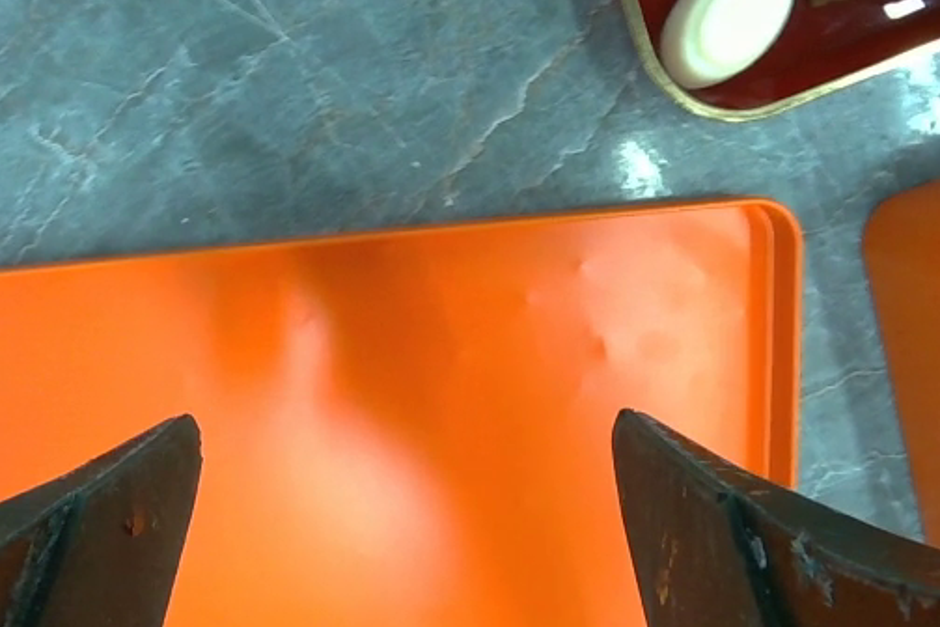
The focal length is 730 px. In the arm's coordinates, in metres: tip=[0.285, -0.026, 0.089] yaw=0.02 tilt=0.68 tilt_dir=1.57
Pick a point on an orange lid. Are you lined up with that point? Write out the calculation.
Orange lid: at (366, 355)
Going straight down, the gripper lands at: (406, 346)
Offset right in the picture ≈ -0.013 m
Offset up in the picture ≈ -0.003 m
Picture right, in the arm's axes = (cos(yaw), sin(yaw)) = (cos(0.02), sin(0.02)) = (1.000, 0.020)
Picture up, in the arm's axes = (-sin(yaw), cos(yaw)) = (-0.020, 1.000)
Move = offset right × picture right + offset up × picture up = -0.013 × (1.000, 0.020) + (-0.003) × (-0.020, 1.000) = (-0.013, -0.003) m
New position = tip + move = (0.285, -0.026) + (-0.013, -0.003) = (0.272, -0.029) m
Length of the move = √((-0.013)² + (-0.003)²) = 0.013 m
Lined up (within 0.02 m)? 0.013 < 0.02, so yes
